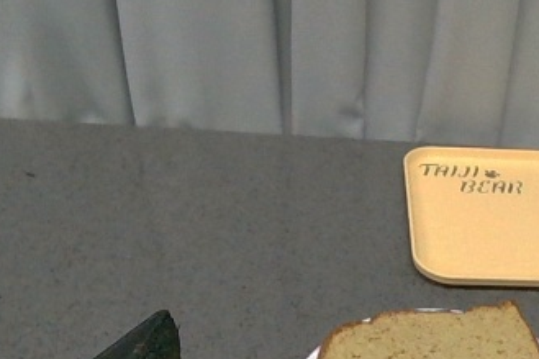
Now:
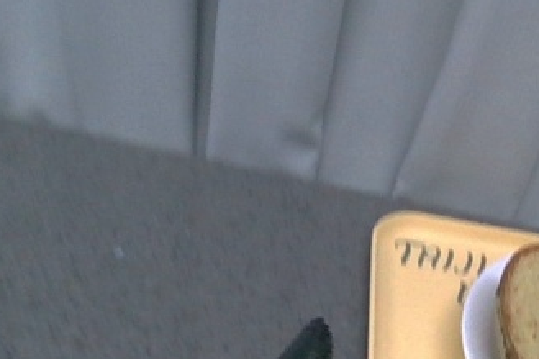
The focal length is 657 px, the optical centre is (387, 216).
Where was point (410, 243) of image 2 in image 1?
[428, 165]
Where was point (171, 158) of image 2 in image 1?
[271, 137]
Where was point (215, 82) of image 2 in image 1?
[293, 84]
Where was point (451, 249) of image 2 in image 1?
[455, 165]
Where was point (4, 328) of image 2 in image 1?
[210, 228]
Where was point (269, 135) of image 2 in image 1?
[330, 113]
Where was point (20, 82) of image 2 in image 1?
[173, 105]
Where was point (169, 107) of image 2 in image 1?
[266, 105]
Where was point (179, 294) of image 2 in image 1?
[297, 204]
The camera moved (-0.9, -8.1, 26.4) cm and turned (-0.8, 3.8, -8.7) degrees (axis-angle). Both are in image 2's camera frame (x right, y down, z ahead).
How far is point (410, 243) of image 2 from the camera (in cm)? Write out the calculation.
Match in image 1: (428, 165)
Lens distortion: small
Corrected for the turn = (428, 165) rotated by (0.8, -3.8, 8.7) degrees = (392, 159)
Parallax in y = 159 - 243 = -84 px
Pixels from centre = 159 - 216 = -57 px
Depth = (focal length * move down - pixels from centre * move ahead) / parallax = (657 * (-8.1) - (-57) * 26.4) / (-84) = (-5321.7 - (-1504.8)) / (-84) = -3816.9 / (-84) = 45.4 cm
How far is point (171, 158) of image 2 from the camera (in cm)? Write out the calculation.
Match in image 1: (271, 137)
Lens distortion: small
Corrected for the turn = (271, 137) rotated by (0.8, -3.8, 8.7) degrees = (240, 106)
Parallax in x = 240 - 171 = 69 px
Pixels from centre = 240 - 387 = -147 px
Depth = (focal length * move right - pixels from centre * move ahead) / parallax = (657 * (-0.9) - (-147) * 26.4) / 69 = (-591.3 - (-3880.8)) / 69 = 3289.5 / 69 = 47.7 cm
